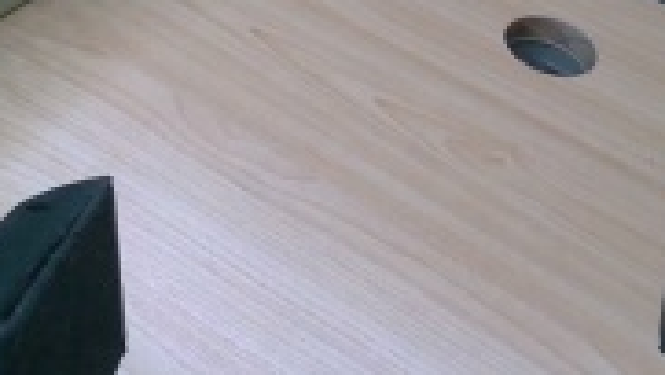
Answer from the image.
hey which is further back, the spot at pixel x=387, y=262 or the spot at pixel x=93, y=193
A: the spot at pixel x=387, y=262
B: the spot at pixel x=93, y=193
A
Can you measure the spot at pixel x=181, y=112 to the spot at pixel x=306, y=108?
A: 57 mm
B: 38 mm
A
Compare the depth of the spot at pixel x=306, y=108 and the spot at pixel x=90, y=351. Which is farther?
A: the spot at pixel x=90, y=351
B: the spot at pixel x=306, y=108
B
